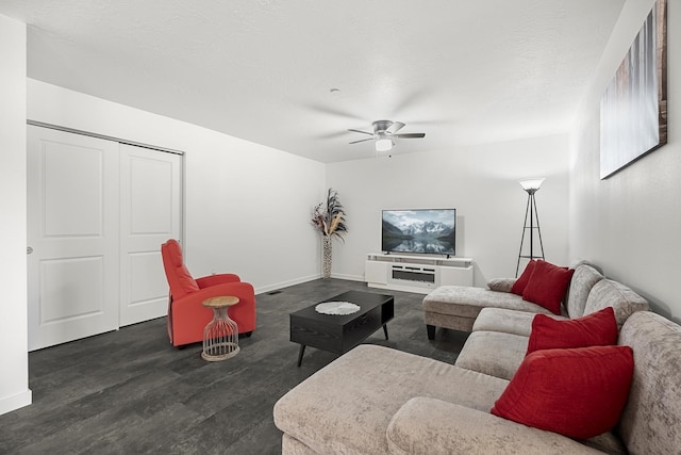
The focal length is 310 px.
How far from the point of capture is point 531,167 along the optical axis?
493 centimetres

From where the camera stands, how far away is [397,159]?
6.13 metres

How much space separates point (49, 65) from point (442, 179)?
536 cm

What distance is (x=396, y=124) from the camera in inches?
156

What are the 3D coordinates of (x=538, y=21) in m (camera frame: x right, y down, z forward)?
(1.36, -1.40, 2.11)

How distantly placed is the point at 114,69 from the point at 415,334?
3868 millimetres

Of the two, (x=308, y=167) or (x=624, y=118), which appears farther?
(x=308, y=167)

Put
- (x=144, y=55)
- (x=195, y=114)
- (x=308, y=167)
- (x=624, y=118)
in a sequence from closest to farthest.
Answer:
(x=624, y=118), (x=144, y=55), (x=195, y=114), (x=308, y=167)

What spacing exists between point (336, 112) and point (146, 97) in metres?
2.10

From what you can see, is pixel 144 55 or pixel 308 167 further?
pixel 308 167

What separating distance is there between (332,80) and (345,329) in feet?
7.48

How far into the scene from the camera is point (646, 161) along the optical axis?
1586 millimetres

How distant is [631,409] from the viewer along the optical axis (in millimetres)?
1007

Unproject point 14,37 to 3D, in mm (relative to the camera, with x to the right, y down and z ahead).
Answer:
(-2181, -1266, 2064)

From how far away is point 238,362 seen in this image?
2.71m

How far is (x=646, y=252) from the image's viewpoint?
5.27 feet

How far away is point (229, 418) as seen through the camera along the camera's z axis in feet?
6.39

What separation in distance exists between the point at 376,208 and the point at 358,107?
9.88 feet

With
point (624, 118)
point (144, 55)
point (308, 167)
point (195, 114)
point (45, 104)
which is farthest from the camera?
point (308, 167)

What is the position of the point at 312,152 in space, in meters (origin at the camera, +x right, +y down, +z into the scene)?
(-0.54, -1.44, 5.96)

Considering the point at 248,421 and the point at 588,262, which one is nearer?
the point at 248,421

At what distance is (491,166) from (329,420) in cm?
513

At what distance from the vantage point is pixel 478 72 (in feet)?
9.29
